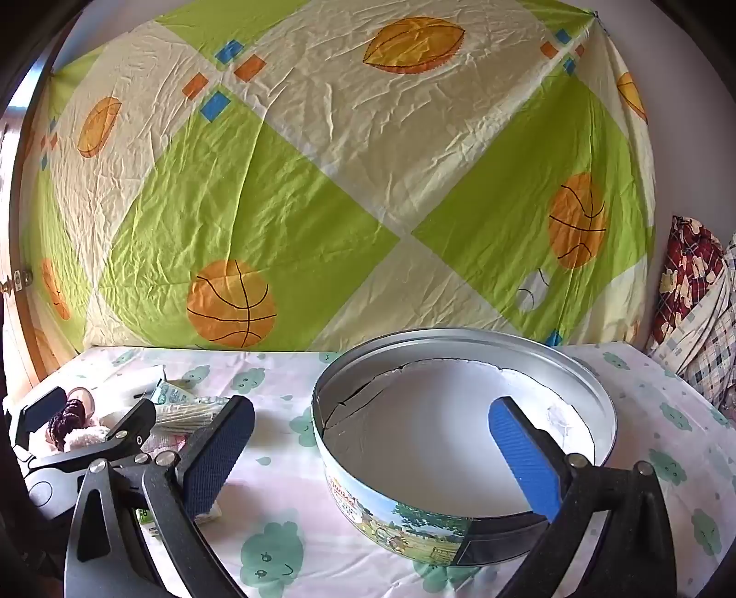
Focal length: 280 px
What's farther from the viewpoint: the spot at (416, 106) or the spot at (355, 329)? spot at (355, 329)
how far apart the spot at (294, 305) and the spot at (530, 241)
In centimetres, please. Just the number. 36.1
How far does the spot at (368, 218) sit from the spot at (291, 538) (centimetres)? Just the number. 34.0
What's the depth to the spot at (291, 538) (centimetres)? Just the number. 14.8
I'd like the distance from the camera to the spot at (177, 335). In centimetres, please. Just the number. 39.3
